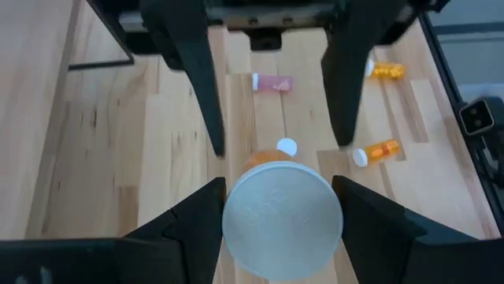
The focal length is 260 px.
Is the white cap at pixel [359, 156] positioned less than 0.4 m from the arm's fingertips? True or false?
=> True.
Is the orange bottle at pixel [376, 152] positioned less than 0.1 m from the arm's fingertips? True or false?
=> False.
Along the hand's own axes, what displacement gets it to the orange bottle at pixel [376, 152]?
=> 0.169 m to the right, 0.084 m down and 0.252 m forward.
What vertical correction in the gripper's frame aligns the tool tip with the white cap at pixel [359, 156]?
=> 0.089 m down.
